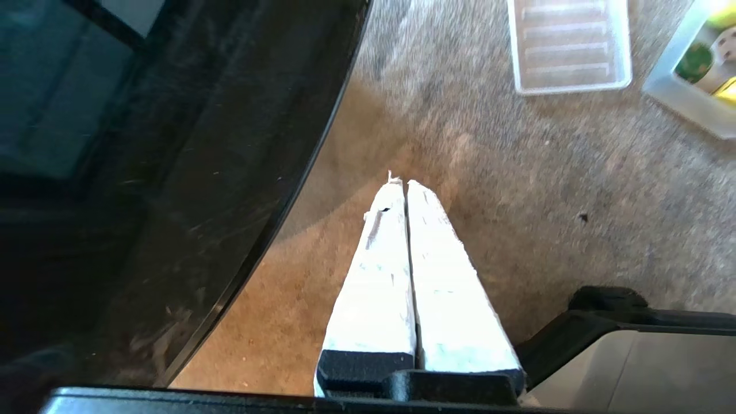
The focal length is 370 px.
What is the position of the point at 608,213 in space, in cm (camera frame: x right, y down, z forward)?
(40.5, 0.0, 62.2)

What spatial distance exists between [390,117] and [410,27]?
15.8 cm

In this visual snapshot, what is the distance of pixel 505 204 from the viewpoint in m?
0.627

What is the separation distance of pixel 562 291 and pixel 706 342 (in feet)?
0.849

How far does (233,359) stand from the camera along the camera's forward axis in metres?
0.631

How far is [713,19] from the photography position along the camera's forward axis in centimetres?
59.2

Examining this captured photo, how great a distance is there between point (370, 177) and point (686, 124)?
1.767 ft

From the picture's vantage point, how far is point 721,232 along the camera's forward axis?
0.617 m

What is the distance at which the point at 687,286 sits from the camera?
24.32 inches

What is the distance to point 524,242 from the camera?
62.6cm

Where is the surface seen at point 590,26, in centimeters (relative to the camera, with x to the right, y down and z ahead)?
(37.6, -31.4, 62.2)

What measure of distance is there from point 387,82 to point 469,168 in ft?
0.660

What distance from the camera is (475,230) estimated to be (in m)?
0.628

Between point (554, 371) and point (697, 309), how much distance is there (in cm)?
43.5

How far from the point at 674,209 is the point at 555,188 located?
7.96 inches

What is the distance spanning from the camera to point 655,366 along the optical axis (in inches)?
14.49

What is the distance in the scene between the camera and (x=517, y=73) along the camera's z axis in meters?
0.621

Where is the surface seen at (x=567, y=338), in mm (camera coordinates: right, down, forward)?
(214, 135, 398)
